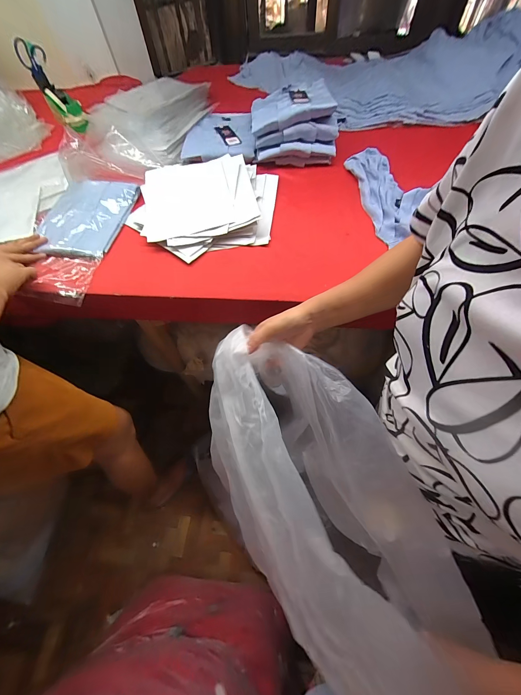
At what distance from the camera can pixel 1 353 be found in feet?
1.648

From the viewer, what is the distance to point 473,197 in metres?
0.217

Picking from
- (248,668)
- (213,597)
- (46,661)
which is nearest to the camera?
(248,668)

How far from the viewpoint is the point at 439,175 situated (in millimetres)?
941

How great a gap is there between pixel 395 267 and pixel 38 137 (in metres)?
1.324

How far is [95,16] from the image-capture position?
967mm

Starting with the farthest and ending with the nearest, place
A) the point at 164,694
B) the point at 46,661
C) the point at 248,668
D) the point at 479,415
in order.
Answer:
1. the point at 46,661
2. the point at 248,668
3. the point at 164,694
4. the point at 479,415

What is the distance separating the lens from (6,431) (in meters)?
0.453

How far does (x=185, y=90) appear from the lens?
897mm

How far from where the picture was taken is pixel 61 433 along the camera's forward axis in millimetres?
539

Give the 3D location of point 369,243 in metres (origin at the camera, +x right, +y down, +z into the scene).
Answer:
(0.239, -0.230, 0.584)

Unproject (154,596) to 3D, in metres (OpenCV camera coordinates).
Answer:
(-0.329, 0.771, 0.821)

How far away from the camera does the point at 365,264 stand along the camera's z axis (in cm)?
55.7

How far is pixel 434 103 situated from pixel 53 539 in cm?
202.5

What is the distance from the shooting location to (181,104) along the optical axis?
87.3 centimetres

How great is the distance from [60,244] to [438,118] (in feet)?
3.525

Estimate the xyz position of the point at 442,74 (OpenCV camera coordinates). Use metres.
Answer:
(0.537, -0.806, 0.785)

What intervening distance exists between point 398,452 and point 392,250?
28.2cm

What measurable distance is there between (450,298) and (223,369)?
0.281m

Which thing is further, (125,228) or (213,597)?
(213,597)

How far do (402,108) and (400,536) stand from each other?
105.6cm

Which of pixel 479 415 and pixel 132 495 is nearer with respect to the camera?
pixel 479 415

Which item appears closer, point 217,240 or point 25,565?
point 217,240
